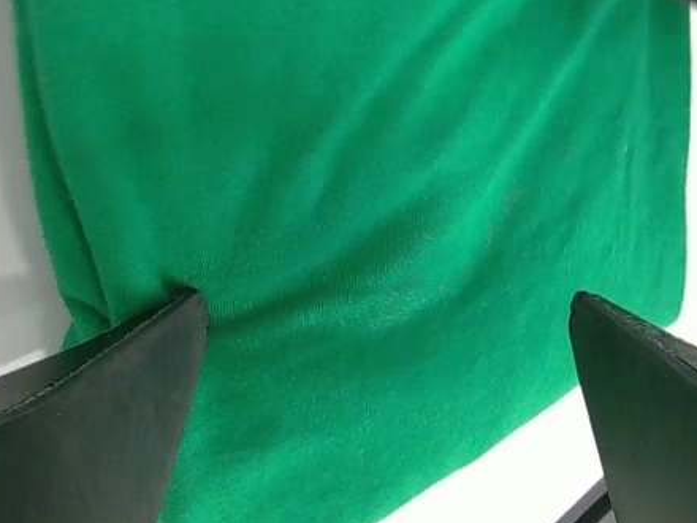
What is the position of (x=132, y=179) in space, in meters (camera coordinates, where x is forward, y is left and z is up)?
(0.129, 0.045, 0.017)

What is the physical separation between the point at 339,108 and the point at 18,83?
0.069 meters

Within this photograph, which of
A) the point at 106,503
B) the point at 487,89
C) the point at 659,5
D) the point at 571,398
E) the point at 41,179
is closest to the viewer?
the point at 106,503

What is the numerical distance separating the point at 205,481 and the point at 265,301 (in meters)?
0.050

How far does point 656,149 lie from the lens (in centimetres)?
25.2

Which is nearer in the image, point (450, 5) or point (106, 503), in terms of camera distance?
point (106, 503)

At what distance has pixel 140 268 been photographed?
0.445ft

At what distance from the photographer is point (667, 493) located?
0.095 meters

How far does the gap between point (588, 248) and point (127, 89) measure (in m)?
0.183

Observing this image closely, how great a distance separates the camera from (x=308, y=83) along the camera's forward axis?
145 mm

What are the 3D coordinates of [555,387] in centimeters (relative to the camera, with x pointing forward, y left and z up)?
(26.8, -9.0, -5.5)

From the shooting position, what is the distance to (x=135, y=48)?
0.121 m

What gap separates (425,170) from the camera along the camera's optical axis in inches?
6.93

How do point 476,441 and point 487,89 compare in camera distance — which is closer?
point 487,89

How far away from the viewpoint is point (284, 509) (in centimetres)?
18.8

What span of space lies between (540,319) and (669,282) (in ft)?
0.389

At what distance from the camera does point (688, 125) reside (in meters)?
0.265

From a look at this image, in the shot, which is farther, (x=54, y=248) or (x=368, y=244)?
(x=368, y=244)

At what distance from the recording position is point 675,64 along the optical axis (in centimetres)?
23.7

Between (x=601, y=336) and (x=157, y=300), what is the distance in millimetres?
98

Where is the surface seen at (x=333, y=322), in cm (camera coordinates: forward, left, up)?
(17.4, 0.4, -1.7)

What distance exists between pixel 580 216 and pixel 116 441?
0.184 meters

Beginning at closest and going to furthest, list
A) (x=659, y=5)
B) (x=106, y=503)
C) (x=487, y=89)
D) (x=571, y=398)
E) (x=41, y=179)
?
(x=106, y=503)
(x=41, y=179)
(x=487, y=89)
(x=659, y=5)
(x=571, y=398)
